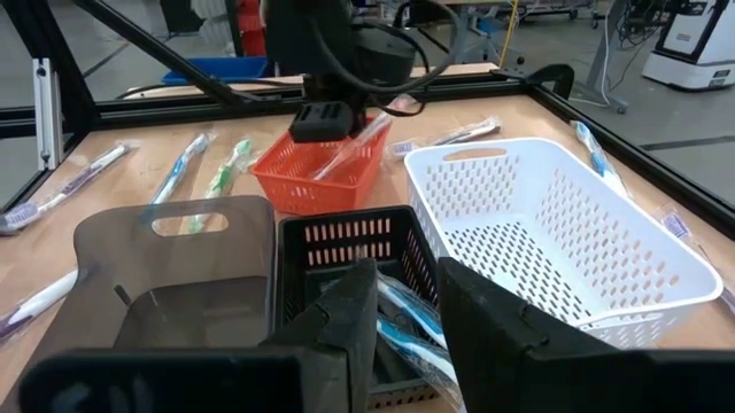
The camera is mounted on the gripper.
Is the pointing axis of your fingers within 0.05 m of the black slotted bin seen at column 350, row 238?
a) No
b) Yes
Answer: a) No
how far is the small orange perforated plastic basket seen at column 318, row 172 in front of gripper along the direction its pointing
a) 0.446 m
b) 0.281 m
Answer: b) 0.281 m
How much more must the gripper move forward for its fingers to be level with the black slotted bin seen at column 350, row 238?
a) 0.372 m
b) 0.197 m
Answer: b) 0.197 m
Need the left-right offset of the small orange perforated plastic basket seen at column 318, row 172 wrt the fingertips.
a) 0.064 m left
b) 0.064 m right
Answer: a) 0.064 m left
